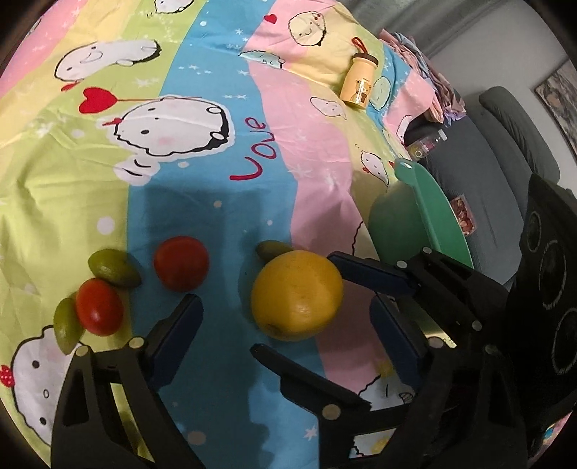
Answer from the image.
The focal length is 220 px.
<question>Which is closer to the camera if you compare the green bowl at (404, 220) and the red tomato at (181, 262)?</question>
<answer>the red tomato</answer>
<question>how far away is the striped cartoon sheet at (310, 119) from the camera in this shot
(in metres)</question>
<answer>0.278 m</answer>
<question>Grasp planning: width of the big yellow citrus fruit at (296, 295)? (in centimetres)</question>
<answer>5.1 cm</answer>
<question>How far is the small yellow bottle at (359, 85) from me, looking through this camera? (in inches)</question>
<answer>15.2 in</answer>
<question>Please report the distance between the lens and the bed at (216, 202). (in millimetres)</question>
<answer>135 mm</answer>
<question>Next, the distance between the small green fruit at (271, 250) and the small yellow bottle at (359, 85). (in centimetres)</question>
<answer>44.7 cm</answer>
